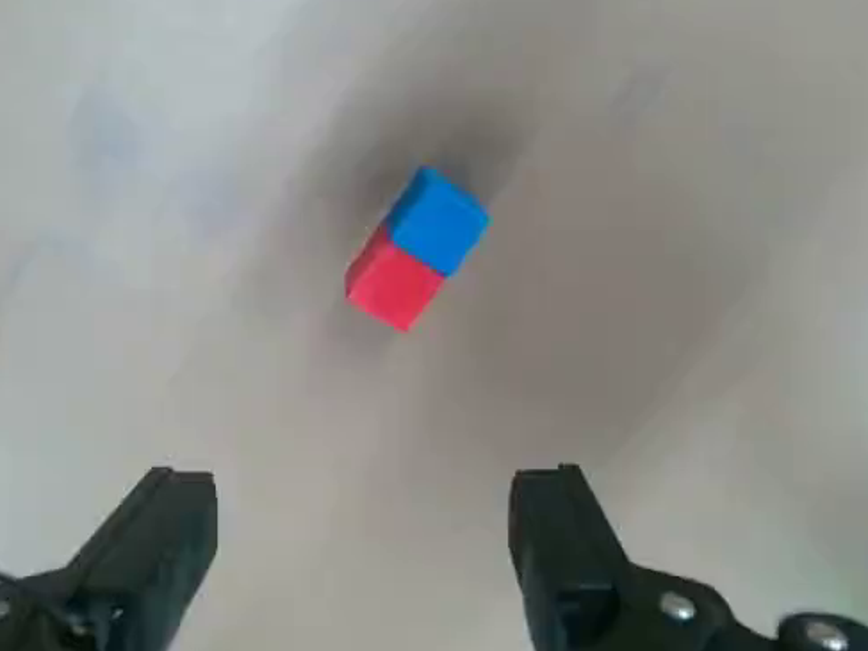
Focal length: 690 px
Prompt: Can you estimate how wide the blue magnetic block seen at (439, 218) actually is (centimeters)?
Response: 4.3 centimeters

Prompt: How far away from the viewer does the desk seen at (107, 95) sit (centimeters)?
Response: 31.9 centimeters

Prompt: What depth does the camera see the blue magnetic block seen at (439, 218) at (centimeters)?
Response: 32.4 centimeters

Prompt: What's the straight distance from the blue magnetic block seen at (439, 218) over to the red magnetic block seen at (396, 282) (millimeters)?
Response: 37 millimeters

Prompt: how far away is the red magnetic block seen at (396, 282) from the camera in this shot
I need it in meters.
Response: 0.332 meters

